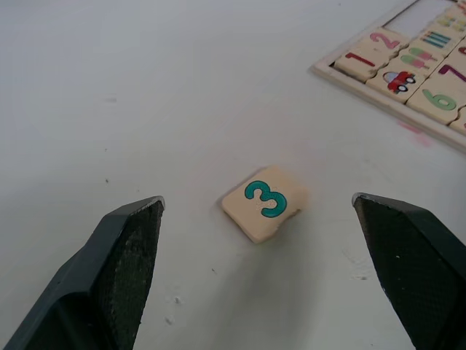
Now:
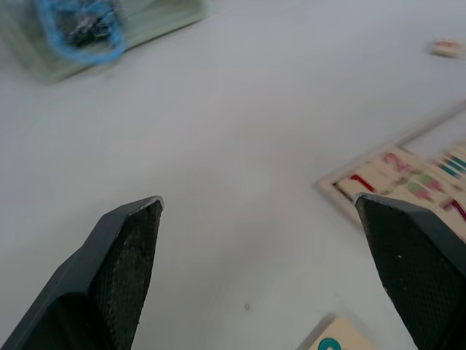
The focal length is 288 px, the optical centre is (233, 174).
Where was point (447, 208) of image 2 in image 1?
[443, 71]
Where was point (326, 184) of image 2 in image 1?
[323, 65]
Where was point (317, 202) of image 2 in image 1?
[320, 81]
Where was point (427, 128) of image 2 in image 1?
[399, 13]
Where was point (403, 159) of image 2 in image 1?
[389, 37]
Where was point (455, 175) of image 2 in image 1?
[438, 46]
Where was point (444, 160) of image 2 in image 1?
[425, 35]
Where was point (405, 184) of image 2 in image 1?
[397, 56]
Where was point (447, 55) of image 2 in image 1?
out of view
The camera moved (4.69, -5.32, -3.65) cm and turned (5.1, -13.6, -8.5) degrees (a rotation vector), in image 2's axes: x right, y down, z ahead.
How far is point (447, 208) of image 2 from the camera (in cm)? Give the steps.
Same point in image 1: (443, 71)
Lens distortion: small
Without the rotation = (443, 71) rotated by (-5.1, 13.6, 8.5) degrees = (580, 122)
Parallax in x = 580 - 447 = 133 px
Pixels from centre = 580 - 233 = 347 px
Depth = (focal length × move right - pixels from centre × move ahead) / parallax = (288 × 4.69 - 347 × (-3.65)) / 133 = (1350.72 - (-1266.55)) / 133 = 2617.27 / 133 = 19.7 cm
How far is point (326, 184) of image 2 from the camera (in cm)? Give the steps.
Same point in image 1: (323, 65)
Lens distortion: small
Without the rotation = (323, 65) rotated by (-5.1, 13.6, 8.5) degrees = (417, 103)
Parallax in x = 417 - 326 = 91 px
Pixels from centre = 417 - 233 = 184 px
Depth = (focal length × move right - pixels from centre × move ahead) / parallax = (288 × 4.69 - 184 × (-3.65)) / 91 = (1350.72 - (-671.6)) / 91 = 2022.32 / 91 = 22.2 cm
